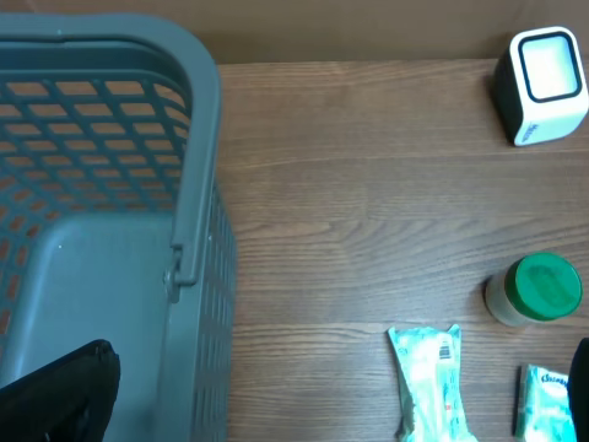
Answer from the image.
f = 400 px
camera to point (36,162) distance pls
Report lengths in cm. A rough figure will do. About 40 centimetres
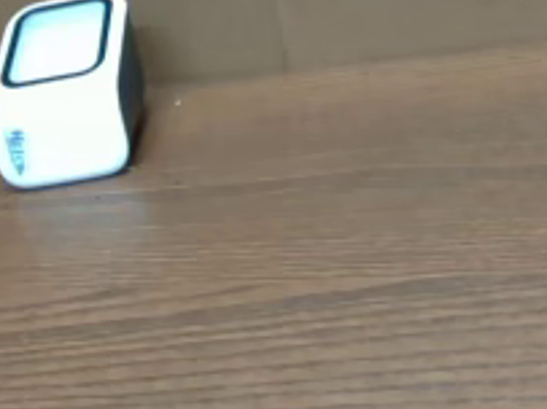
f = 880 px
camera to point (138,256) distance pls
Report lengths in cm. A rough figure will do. About 48 centimetres
